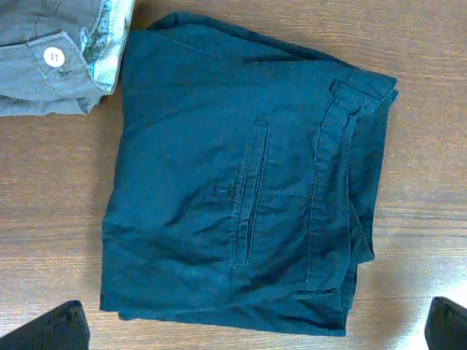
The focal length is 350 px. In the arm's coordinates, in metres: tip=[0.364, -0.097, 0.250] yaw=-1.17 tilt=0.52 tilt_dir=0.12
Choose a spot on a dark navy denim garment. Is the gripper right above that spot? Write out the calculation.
Dark navy denim garment: at (238, 221)
Going straight down, the gripper lands at: (219, 241)
Error right in the picture: about 0.019 m
Error up in the picture: about 0.018 m
Picture right, in the arm's axes = (cos(yaw), sin(yaw)) = (cos(-1.17), sin(-1.17)) = (0.390, -0.921)
Picture up, in the arm's axes = (-sin(yaw), cos(yaw)) = (0.921, 0.390)
Move = error right * picture right + error up * picture up = 0.019 * (0.390, -0.921) + 0.018 * (0.921, 0.390) = (0.024, -0.010) m
Target = tip + move = (0.364, -0.097) + (0.024, -0.010) = (0.388, -0.107) m
Length of the move = sqrt(0.024^2 + (-0.010)^2) = 0.026 m
Lined up (within 0.02 m)? 0.026 >= 0.02, so no
